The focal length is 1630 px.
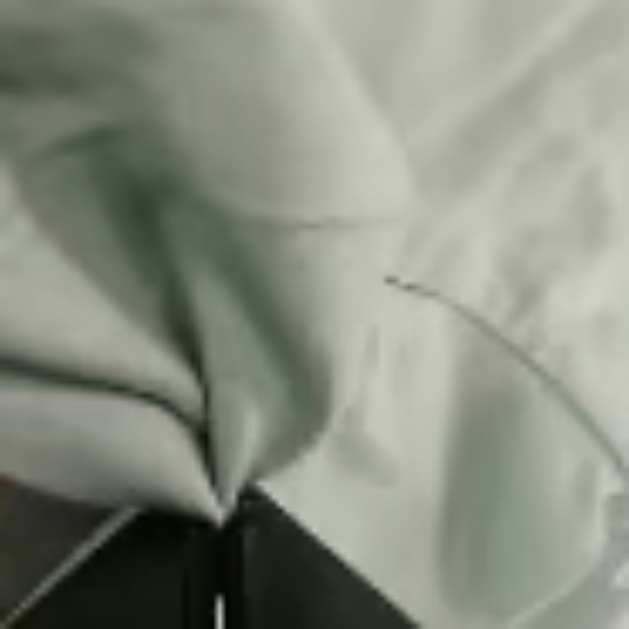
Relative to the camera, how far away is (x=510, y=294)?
10.54 inches

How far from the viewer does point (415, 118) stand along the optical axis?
8.89 inches

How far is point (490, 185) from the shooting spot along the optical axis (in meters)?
0.249

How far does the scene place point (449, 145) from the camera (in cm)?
23.5

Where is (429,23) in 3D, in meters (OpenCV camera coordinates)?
(0.015, -0.039, 0.217)

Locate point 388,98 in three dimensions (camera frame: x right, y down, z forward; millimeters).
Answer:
(10, -29, 219)

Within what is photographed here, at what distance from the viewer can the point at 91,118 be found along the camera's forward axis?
0.169 m

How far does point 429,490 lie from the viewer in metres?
0.284

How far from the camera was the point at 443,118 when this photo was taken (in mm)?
231

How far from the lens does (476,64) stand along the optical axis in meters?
0.231

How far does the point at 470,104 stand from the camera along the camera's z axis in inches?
9.21
